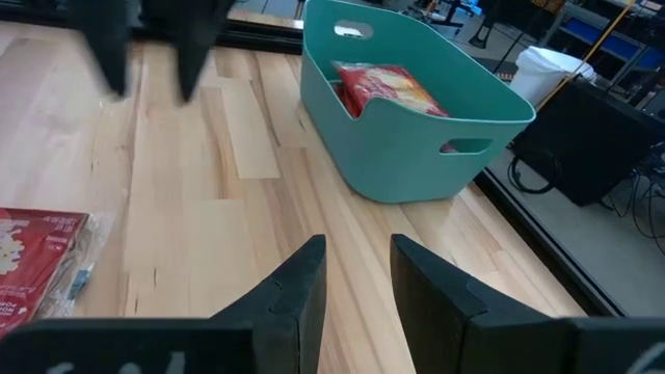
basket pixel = [400, 156]
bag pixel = [390, 88]
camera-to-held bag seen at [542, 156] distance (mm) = Can't see any held bag
